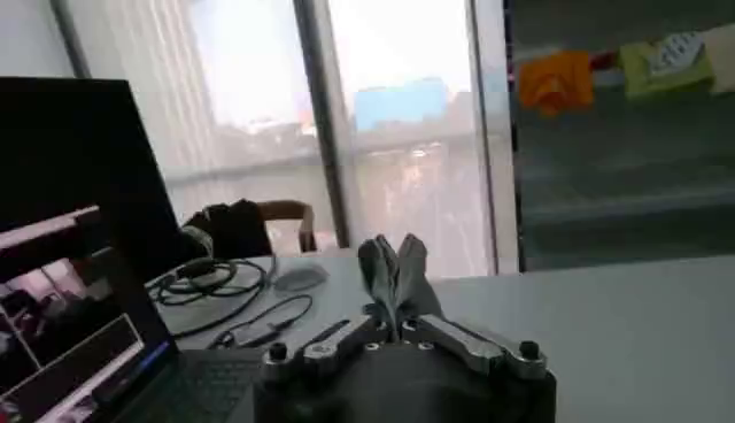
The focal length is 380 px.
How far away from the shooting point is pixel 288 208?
70.06 inches

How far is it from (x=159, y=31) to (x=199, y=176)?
73.5cm

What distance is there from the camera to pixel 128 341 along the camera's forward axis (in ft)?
1.568

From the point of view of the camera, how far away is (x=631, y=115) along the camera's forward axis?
1.363 m

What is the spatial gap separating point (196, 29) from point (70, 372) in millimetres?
1856

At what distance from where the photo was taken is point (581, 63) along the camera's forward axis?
1.016 meters

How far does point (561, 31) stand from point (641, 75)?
18.52 inches

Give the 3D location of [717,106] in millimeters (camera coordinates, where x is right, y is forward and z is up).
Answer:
(1213, 1311, 382)

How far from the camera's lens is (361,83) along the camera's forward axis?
1725mm

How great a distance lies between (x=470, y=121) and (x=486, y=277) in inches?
45.76

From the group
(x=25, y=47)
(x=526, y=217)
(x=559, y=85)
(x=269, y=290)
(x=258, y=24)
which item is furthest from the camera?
(x=25, y=47)

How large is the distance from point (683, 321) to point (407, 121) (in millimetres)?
1405

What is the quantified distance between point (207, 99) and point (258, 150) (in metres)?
0.365

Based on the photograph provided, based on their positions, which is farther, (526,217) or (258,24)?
(258,24)

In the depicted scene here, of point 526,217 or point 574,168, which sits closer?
point 526,217

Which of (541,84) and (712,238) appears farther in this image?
(712,238)

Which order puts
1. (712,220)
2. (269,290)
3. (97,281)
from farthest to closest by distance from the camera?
(712,220) → (269,290) → (97,281)

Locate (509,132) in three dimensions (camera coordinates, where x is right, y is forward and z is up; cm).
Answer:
(37.2, 99.9, 22.1)

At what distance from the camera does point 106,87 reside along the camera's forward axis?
65.6 cm

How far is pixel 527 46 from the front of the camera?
1.385m

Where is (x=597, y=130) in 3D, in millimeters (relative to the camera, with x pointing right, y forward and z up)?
(849, 1395, 318)

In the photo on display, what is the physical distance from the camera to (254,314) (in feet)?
2.114

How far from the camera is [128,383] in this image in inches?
18.23
